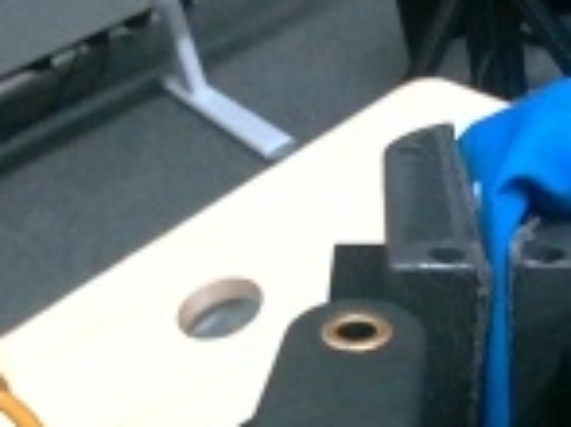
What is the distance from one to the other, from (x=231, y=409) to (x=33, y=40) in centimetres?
146.9

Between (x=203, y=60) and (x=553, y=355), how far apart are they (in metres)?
2.105

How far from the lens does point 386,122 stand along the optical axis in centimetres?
59.6

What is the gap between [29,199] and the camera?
179.7 centimetres

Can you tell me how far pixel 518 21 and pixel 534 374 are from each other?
1572 millimetres

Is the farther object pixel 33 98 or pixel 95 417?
pixel 33 98

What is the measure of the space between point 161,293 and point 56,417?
3.62 inches

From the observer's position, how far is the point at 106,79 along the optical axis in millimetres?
2164

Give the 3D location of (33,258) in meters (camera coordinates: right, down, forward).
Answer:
(-0.461, 0.080, 1.630)

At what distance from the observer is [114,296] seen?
1.695 feet

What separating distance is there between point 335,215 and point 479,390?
0.445 meters

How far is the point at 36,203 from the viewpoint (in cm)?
178.1

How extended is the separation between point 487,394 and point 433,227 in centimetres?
1.7

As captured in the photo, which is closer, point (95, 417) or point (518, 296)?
point (518, 296)

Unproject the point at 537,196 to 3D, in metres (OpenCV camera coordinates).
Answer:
(0.027, -0.002, 0.087)

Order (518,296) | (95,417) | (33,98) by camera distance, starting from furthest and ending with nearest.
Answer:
(33,98)
(95,417)
(518,296)

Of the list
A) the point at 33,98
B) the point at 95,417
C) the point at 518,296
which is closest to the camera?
the point at 518,296

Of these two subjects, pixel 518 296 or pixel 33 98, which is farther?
pixel 33 98

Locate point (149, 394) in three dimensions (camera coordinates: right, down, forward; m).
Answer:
(-0.068, 0.092, 0.448)

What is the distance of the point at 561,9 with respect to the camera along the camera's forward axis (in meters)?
1.686

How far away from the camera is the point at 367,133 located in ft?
1.933

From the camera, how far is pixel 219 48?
7.116 ft

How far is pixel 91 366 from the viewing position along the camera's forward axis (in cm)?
47.5
